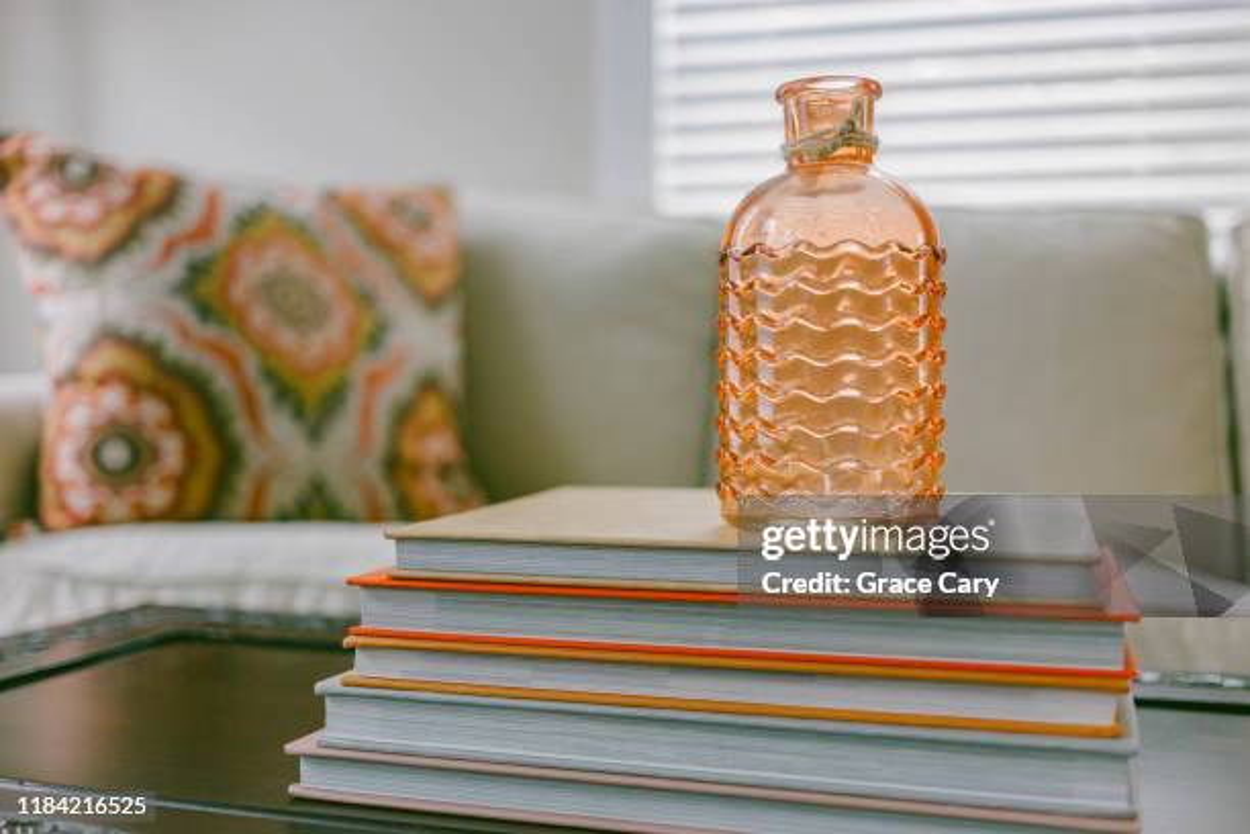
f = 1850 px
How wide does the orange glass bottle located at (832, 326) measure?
About 8.0 centimeters.
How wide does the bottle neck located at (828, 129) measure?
About 3.0 centimeters.
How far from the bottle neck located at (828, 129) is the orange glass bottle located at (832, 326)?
Straight line: 7.0 centimeters.
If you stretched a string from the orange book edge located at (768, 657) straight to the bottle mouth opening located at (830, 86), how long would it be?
The distance is about 21.1 centimeters.
